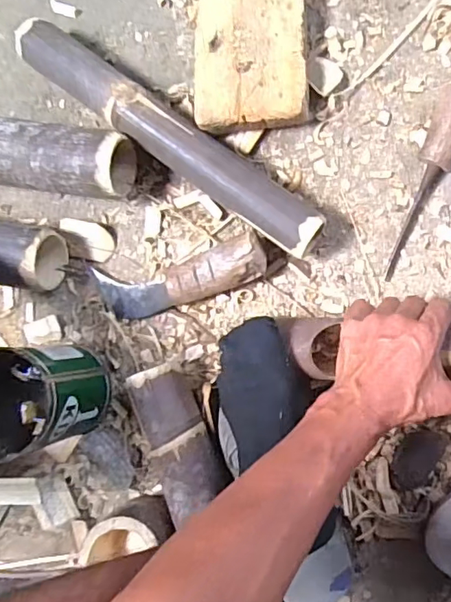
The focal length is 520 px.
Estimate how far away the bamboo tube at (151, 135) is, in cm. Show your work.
Opposite edges: (19, 26), (314, 240)
Actual span: about 38.9 cm
Span in the image = sqrt((314 - 19)^2 + (240 - 26)^2) = 364 px
Depth = focal length * actual span / span in the image = 520 * 38.9 / 364 = 55.6 cm
